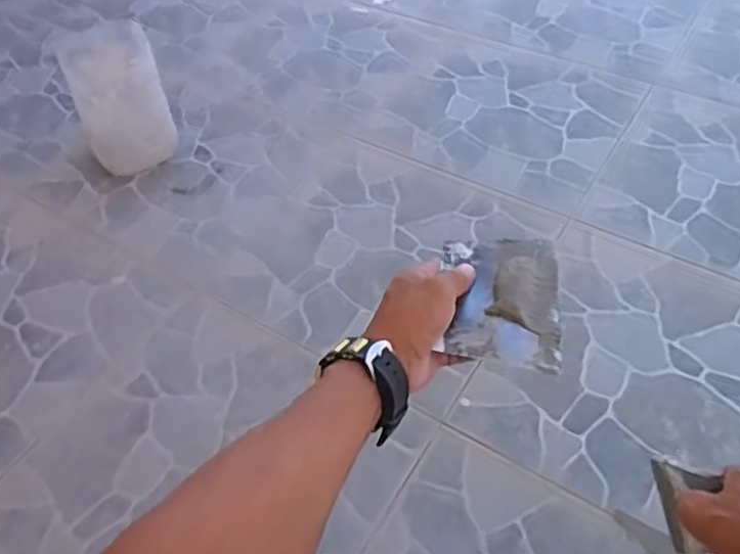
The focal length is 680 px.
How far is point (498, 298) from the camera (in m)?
0.530
